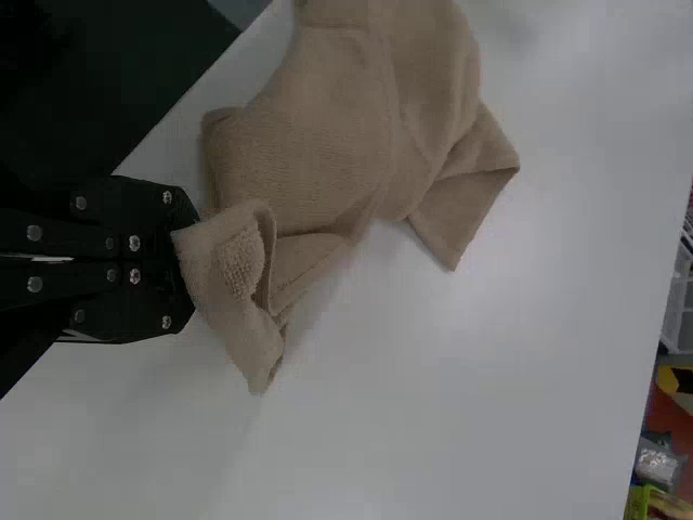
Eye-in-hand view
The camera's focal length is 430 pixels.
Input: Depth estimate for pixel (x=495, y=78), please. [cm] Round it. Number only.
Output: 46
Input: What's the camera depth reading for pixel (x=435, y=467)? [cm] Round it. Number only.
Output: 35
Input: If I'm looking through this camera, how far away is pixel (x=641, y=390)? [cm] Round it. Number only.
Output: 51
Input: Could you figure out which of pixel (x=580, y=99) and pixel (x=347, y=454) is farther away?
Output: pixel (x=580, y=99)
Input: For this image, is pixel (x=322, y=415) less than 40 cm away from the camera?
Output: Yes.
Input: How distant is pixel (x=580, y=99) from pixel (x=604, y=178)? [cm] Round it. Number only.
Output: 11
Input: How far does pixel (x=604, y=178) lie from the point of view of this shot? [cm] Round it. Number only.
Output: 54
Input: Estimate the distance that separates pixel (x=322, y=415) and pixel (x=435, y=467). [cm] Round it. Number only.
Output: 12
